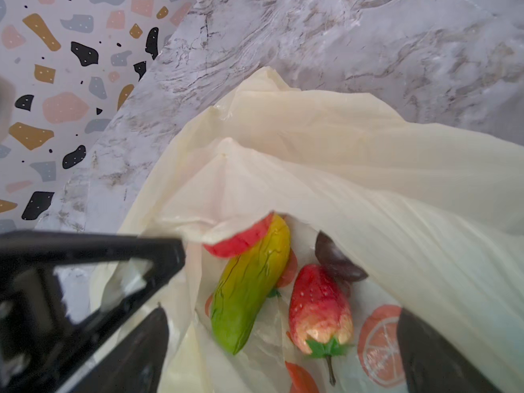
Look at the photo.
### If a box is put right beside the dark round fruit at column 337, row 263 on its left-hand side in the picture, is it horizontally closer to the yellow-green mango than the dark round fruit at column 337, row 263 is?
Yes.

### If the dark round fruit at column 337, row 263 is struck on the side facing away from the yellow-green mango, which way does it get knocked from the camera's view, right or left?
Left.

